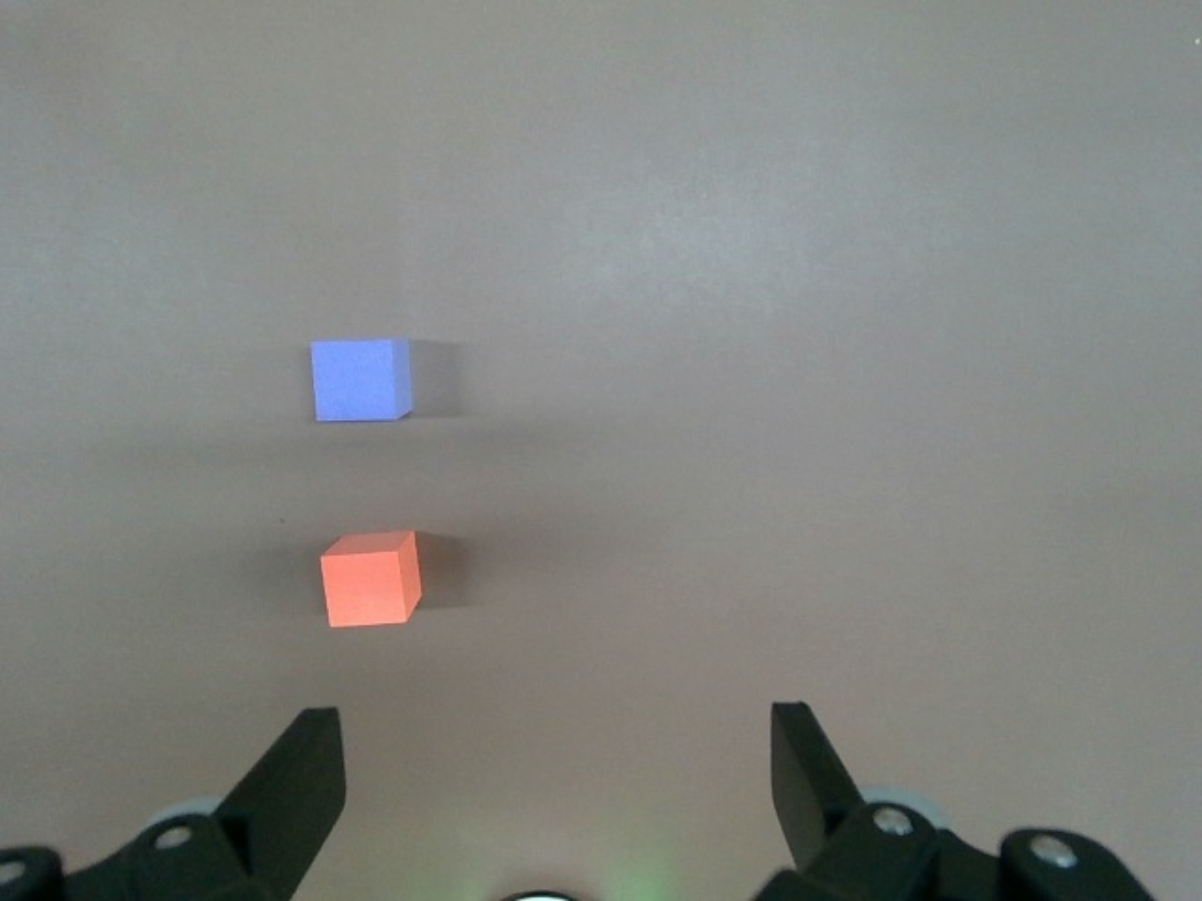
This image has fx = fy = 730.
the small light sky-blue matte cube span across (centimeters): 7.0
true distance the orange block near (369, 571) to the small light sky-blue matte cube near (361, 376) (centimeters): 15.4
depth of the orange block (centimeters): 57.3
